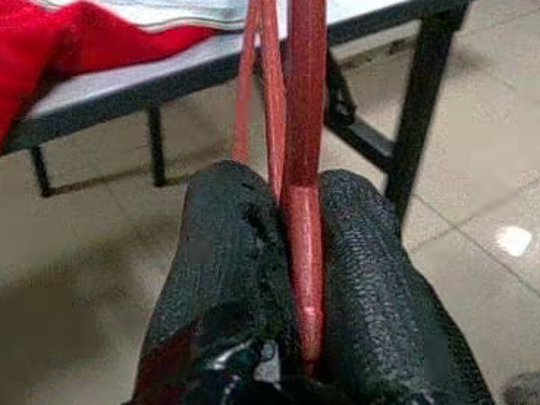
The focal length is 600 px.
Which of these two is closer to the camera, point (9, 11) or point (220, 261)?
point (220, 261)

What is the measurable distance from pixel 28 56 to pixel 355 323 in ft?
0.69

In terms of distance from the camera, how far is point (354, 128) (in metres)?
0.62

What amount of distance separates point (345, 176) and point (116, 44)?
0.21 meters

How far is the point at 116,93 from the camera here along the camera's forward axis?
0.881 feet

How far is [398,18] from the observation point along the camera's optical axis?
0.38 meters

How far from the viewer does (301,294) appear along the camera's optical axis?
0.07m

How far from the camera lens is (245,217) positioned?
0.237 ft

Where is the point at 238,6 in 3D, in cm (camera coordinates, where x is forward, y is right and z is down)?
(31.0, -1.7, -10.5)

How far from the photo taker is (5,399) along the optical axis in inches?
33.52

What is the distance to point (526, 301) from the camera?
0.99 m

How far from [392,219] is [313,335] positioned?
21 mm

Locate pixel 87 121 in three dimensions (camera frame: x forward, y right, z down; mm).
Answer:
(269, -85, -38)

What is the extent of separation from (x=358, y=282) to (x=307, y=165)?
0.60 inches

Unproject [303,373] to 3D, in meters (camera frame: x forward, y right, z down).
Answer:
(0.063, 0.003, 0.017)

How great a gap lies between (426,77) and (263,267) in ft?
1.70

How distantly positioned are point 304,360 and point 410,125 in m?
0.57

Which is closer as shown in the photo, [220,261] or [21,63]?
[220,261]

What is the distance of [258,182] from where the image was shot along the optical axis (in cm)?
8.2

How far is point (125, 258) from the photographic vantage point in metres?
0.99
